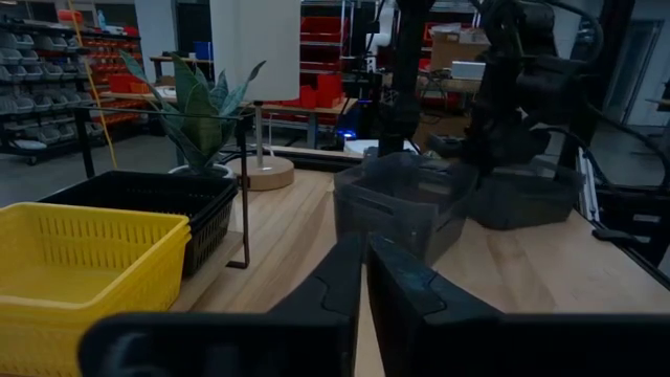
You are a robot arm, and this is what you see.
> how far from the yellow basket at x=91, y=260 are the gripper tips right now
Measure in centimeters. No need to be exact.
roughly 29 centimeters
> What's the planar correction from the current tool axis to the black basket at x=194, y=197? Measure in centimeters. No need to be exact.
left 18 centimeters, then down 8 centimeters
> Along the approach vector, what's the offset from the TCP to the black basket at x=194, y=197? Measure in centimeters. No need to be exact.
roughly 26 centimeters
